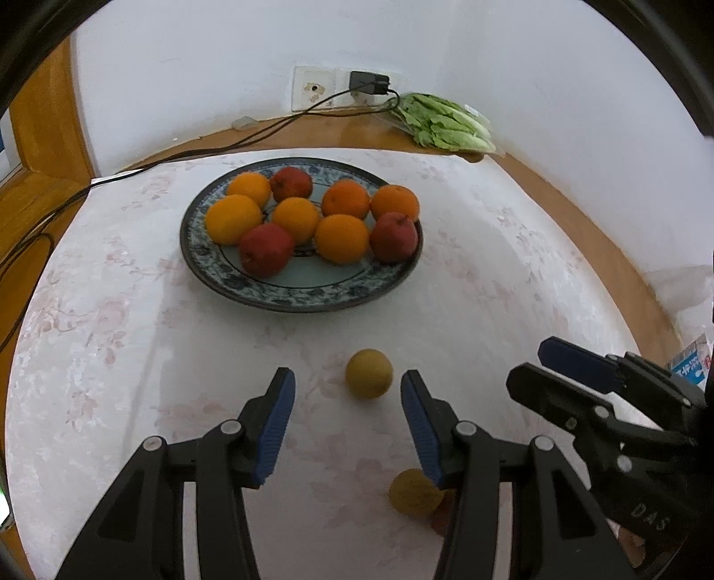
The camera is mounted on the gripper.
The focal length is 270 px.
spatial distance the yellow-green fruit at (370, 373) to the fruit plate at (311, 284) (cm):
6.7
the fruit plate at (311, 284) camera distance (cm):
16.3
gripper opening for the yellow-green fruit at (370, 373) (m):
0.022
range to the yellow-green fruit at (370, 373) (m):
0.123
